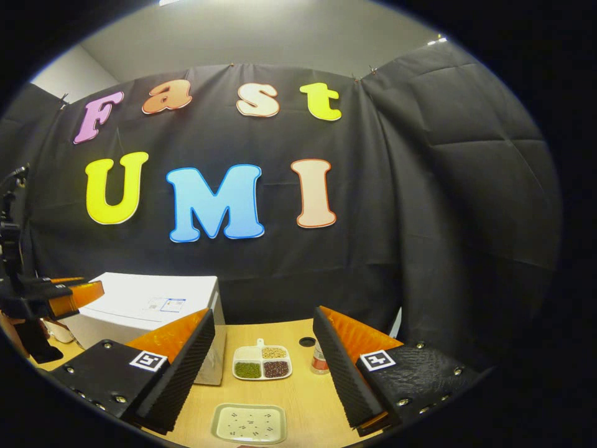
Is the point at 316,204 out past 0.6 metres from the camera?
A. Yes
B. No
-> A.
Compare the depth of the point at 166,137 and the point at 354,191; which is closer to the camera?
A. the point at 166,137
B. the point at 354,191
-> A.
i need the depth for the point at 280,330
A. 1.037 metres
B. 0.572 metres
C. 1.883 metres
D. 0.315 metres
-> B.
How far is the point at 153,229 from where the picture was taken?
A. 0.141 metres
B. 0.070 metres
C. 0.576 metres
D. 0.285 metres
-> C.
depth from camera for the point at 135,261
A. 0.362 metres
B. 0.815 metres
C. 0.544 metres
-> C.
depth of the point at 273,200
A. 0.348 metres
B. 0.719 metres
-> B.
